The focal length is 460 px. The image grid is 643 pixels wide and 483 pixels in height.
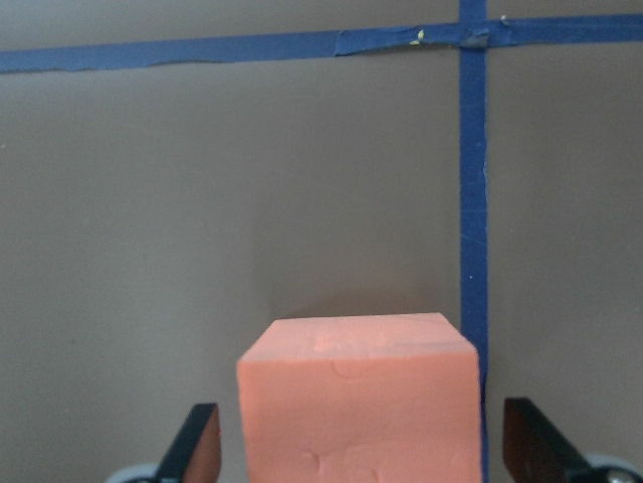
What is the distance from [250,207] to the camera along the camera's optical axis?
0.175m

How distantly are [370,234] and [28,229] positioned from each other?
0.435 feet

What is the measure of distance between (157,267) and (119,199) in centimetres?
3.0

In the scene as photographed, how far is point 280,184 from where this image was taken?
0.571 ft

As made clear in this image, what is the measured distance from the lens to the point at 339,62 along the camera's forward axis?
0.170m

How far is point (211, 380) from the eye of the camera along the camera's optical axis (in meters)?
0.180

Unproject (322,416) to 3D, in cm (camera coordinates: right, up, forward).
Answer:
(-0.1, -4.5, 11.8)

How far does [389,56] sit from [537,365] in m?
0.127

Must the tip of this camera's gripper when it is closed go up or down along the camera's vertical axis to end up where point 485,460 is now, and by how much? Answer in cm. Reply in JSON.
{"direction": "down", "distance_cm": 2.4}

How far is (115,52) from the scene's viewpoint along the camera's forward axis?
0.175m

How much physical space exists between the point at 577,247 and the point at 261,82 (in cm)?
13.1

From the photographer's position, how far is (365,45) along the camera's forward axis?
0.170 m

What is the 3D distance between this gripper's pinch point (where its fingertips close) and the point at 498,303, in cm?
6.5

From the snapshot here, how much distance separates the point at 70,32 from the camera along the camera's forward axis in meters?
0.175

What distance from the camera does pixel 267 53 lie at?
17.2cm

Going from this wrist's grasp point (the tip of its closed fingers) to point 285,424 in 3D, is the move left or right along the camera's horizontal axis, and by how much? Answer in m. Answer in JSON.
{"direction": "left", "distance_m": 0.021}

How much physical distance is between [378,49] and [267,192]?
0.066 m

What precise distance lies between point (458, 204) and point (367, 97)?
0.170 ft

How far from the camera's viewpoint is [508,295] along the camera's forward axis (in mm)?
172

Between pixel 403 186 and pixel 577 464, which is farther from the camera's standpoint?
pixel 403 186

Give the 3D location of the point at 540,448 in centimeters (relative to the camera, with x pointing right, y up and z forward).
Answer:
(5.5, -5.5, 12.0)

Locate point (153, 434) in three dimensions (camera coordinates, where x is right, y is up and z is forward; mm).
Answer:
(-68, -77, 182)

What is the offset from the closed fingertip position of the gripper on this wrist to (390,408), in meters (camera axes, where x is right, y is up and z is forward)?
(0.005, 0.017, -0.043)
